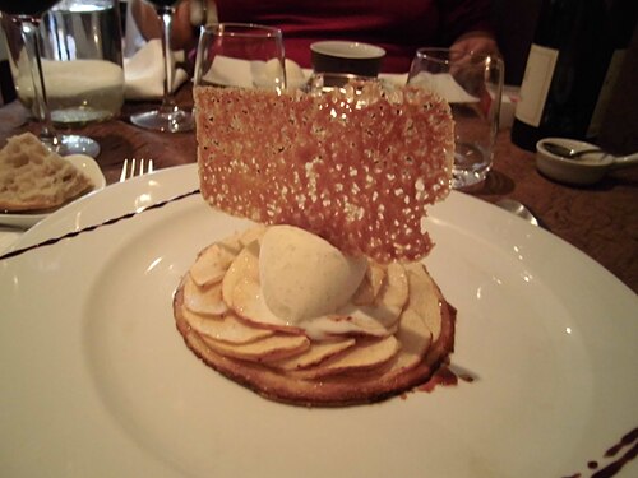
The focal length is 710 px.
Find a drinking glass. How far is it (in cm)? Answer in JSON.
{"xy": [465, 105], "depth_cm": 49.4}
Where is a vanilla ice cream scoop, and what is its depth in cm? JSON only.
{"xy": [305, 274], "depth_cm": 33.1}
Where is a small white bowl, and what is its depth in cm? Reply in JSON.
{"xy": [574, 166], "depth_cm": 52.6}
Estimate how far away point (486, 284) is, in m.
0.394
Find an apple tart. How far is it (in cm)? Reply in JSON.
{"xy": [322, 242], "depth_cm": 33.3}
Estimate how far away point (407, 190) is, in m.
0.325
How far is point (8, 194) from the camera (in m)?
0.413
